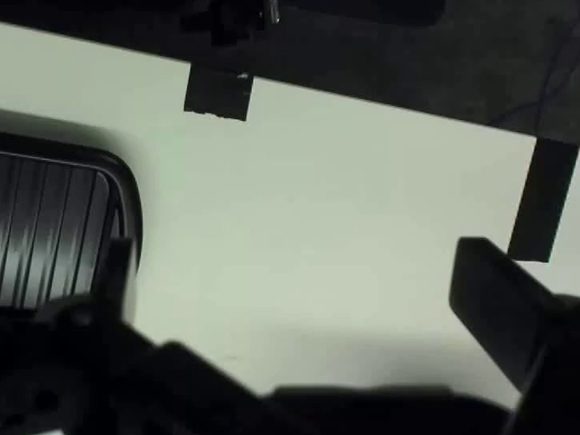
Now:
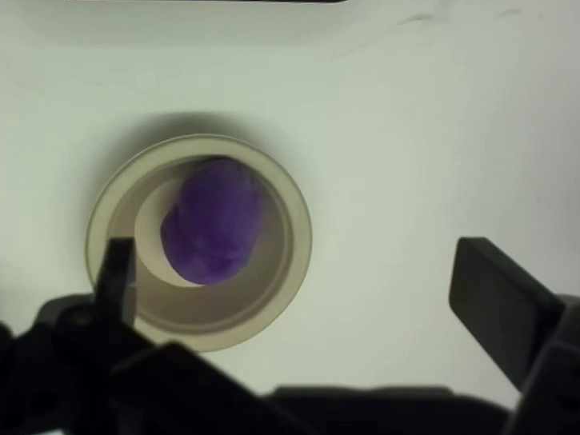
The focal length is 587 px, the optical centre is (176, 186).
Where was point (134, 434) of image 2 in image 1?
on the gripper
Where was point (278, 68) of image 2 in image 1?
hidden
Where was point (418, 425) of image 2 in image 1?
on the gripper
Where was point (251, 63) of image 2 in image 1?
out of view
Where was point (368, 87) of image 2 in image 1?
hidden
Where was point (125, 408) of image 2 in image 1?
on the gripper
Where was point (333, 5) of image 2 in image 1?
hidden
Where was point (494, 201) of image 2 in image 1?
out of view
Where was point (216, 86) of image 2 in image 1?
out of view
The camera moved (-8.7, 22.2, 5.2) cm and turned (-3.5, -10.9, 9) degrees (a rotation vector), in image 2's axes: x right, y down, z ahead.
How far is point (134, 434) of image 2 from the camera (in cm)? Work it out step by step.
Same point in image 1: it moves with the camera, so can't triangulate
Depth: about 9.8 cm
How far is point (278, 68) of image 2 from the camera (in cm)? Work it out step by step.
Same point in image 1: hidden, so can't triangulate
Depth: about 41.4 cm
